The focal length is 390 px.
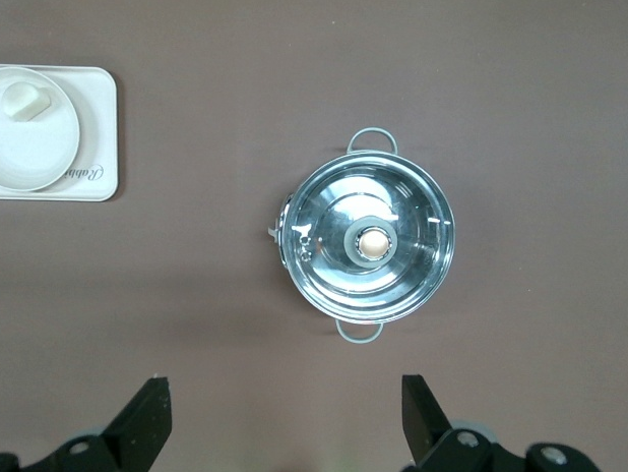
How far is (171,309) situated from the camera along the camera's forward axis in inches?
26.98

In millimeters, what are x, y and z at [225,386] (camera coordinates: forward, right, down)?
(697, -159, 268)

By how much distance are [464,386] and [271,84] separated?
62.5 centimetres

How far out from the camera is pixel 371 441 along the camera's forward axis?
708mm

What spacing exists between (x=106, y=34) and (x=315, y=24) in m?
0.348

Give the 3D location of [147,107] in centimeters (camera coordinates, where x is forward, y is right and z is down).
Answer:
(65.9, -28.0, -21.6)

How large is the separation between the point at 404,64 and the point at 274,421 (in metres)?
0.661

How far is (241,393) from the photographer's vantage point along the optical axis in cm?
69.8

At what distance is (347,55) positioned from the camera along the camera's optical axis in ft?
2.151

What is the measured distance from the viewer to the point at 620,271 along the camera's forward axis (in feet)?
2.259

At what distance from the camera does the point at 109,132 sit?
658 mm

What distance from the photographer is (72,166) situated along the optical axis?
2.170 ft

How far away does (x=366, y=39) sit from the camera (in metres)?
0.654

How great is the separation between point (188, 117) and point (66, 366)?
1.609ft

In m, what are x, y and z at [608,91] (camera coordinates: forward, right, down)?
(0.664, 0.498, -0.245)

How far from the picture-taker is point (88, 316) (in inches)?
26.92

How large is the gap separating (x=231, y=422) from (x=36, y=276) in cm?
42.9

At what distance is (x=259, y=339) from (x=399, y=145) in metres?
0.413
